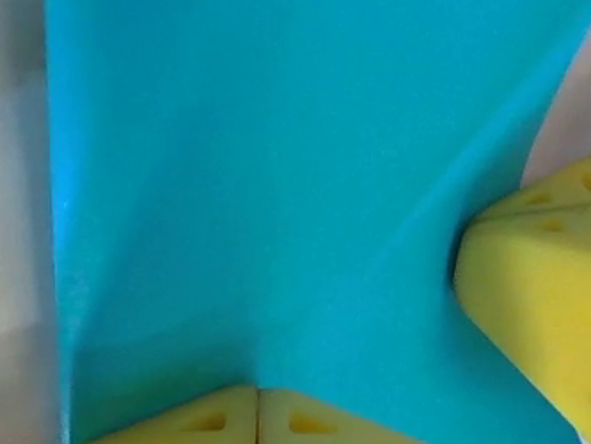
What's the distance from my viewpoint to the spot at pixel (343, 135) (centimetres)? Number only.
9.5
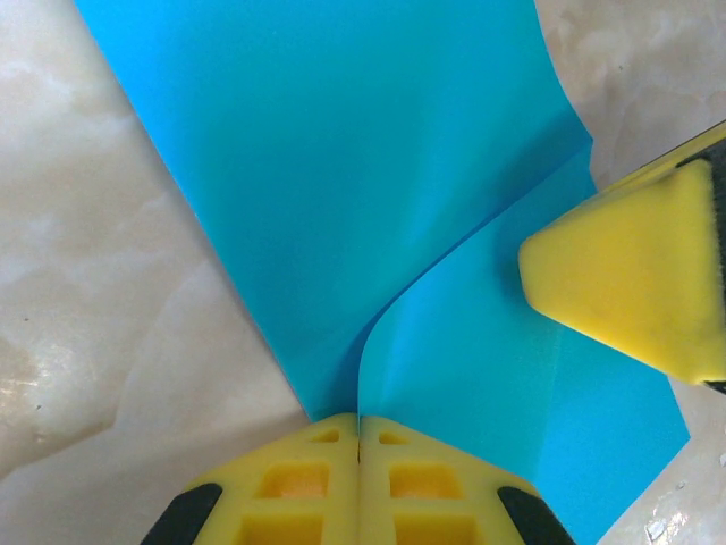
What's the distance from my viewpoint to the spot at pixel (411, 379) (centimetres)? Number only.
9.8
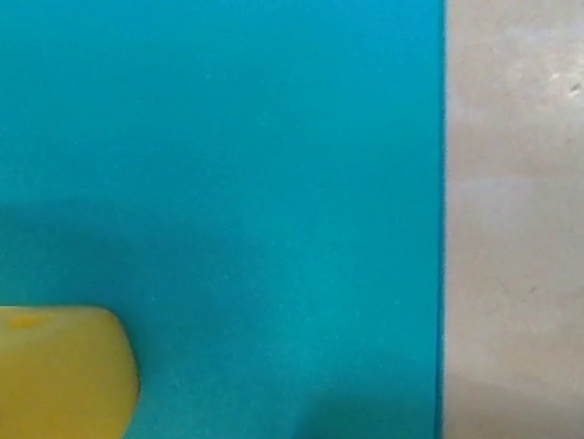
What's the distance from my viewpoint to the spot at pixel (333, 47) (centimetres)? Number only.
7.0
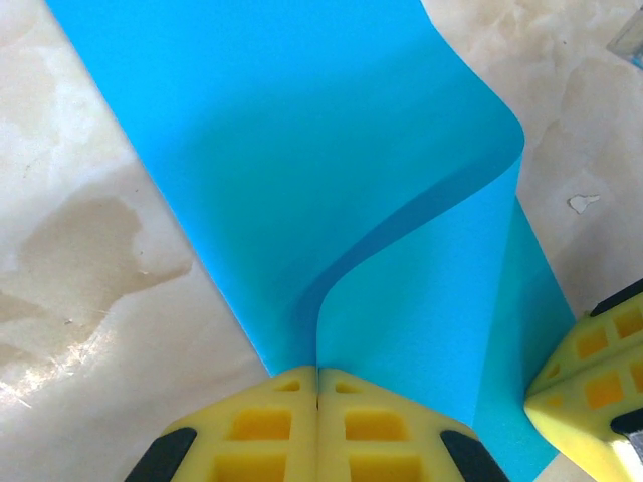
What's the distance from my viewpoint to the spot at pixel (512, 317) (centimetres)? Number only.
12.5
